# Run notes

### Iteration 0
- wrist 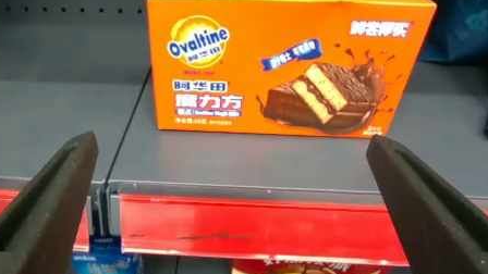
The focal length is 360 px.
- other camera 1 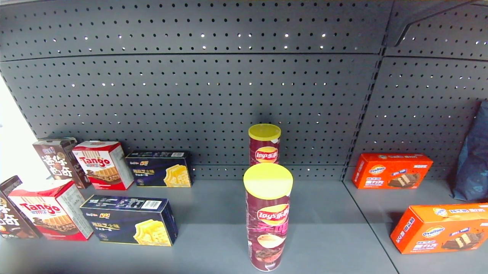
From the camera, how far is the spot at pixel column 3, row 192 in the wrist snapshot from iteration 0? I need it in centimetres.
~22.9 centimetres

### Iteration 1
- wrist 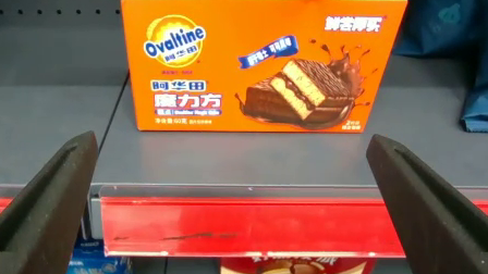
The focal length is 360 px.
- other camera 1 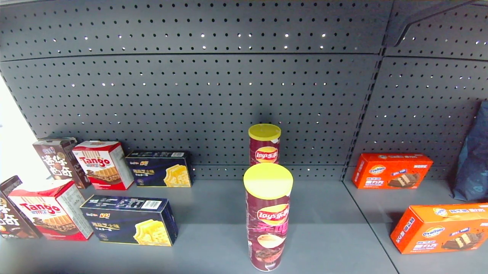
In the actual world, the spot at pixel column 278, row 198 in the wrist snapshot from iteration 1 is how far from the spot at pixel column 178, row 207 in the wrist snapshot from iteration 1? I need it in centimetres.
~6.7 centimetres
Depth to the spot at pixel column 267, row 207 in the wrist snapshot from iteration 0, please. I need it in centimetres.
~24.2 centimetres
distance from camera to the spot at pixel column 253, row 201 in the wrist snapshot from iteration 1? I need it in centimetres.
~24.1 centimetres
